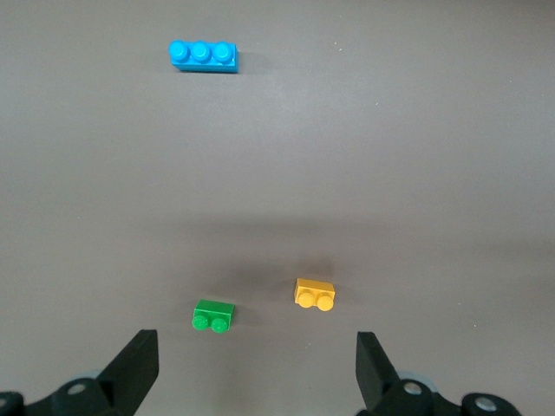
Measured from the camera, is point (106, 402) farther than point (267, 328)? Answer yes or no.
Answer: No
Can you tell how far point (16, 51) is from the camera?
Answer: 52.1 centimeters
Give me the range from the camera to point (301, 258).
Answer: 58.2 centimeters
Could you estimate how far point (434, 25) is from the camera?
Answer: 51.5 centimeters
